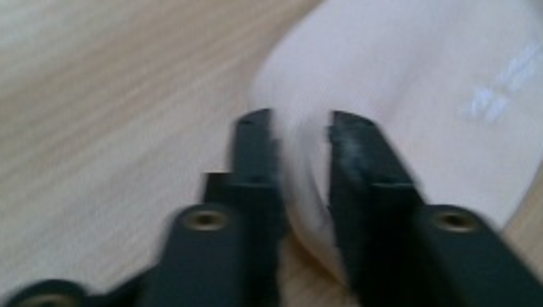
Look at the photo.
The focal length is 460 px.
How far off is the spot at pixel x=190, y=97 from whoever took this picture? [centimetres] 14.1
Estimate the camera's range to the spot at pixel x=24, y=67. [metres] 0.133
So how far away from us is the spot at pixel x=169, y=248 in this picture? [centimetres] 6.7
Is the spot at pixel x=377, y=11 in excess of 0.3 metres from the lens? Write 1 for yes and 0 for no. 0
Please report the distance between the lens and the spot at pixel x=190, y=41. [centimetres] 15.1
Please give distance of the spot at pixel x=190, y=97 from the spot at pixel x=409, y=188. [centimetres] 8.2
